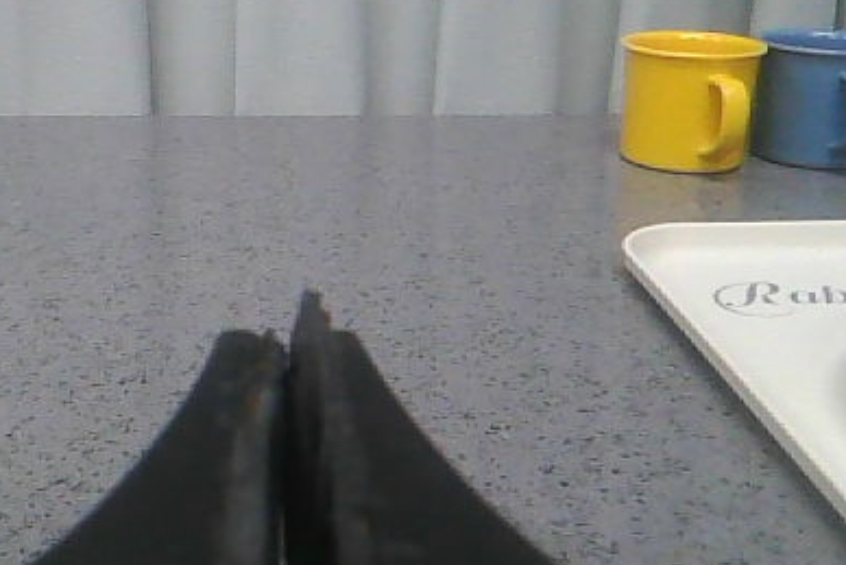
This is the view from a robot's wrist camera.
What horizontal direction, left or right, takes the blue mug at column 825, row 77 to the yellow mug at column 690, row 81 in this picture?
left
Is the yellow mug at column 690, row 81 under 200 millimeters across?
yes
